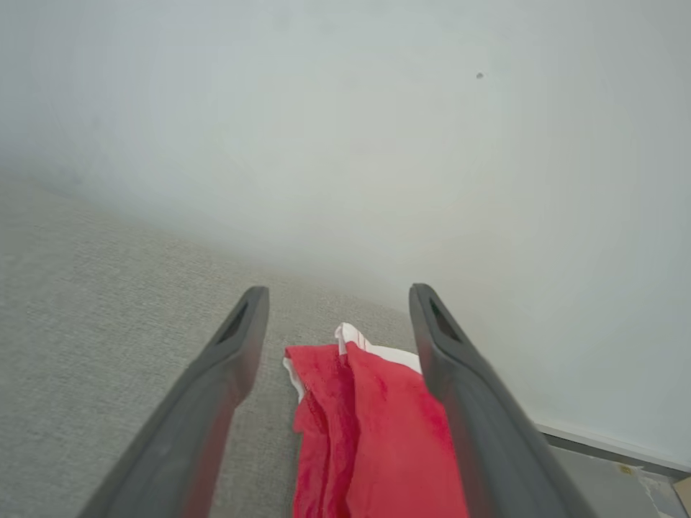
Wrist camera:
Measured from the camera, the red garment at column 371, row 432 is 172 millimetres away.
The point at column 602, row 76 is more remote from the camera than the point at column 489, row 390 by 251 millimetres.
The distance between the lens and the pale wall at column 394, row 143 is 374 millimetres.
The front-to-back separation from the point at column 277, row 53 back to the point at column 648, row 309 is 153 millimetres.
